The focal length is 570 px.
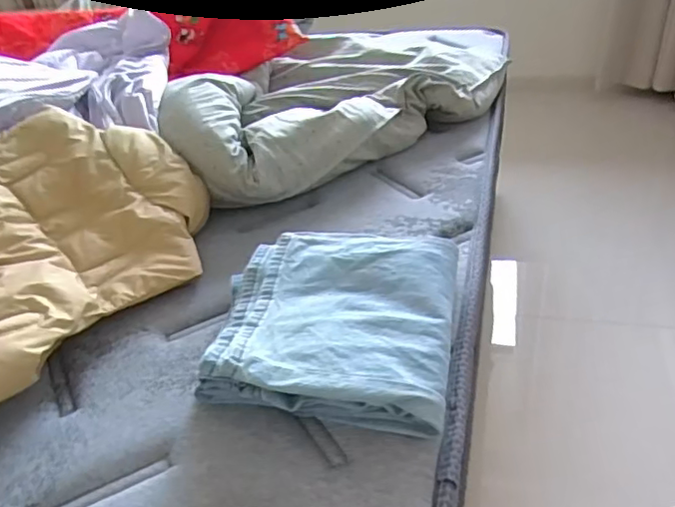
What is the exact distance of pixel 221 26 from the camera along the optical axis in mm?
1156

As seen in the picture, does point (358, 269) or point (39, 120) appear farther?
point (39, 120)

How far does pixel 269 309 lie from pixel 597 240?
2170 millimetres

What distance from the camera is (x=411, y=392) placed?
512 millimetres

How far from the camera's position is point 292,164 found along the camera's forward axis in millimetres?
844

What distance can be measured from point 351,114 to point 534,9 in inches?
65.75

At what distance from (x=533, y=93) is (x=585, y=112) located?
23.1 centimetres

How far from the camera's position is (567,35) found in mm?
2193

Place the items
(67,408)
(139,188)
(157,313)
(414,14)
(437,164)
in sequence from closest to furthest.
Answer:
1. (67,408)
2. (157,313)
3. (139,188)
4. (437,164)
5. (414,14)

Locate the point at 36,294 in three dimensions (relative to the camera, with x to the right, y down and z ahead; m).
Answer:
(-0.337, 0.046, 0.642)

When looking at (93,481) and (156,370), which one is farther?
(156,370)

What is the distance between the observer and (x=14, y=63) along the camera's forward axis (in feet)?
3.185

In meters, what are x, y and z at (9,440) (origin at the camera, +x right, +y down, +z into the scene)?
(-0.332, 0.189, 0.581)

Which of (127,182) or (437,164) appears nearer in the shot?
(127,182)

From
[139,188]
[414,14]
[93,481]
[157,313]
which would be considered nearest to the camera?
[93,481]

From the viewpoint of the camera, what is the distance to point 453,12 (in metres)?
2.352

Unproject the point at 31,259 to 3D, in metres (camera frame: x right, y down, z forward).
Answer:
(-0.373, 0.008, 0.700)

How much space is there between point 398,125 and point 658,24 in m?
1.663

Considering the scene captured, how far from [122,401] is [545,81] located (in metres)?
2.250

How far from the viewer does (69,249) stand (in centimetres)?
74.4

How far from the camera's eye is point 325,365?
53.4 cm

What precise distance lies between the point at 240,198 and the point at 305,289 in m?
0.259

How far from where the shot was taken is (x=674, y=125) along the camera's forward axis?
6.780 feet
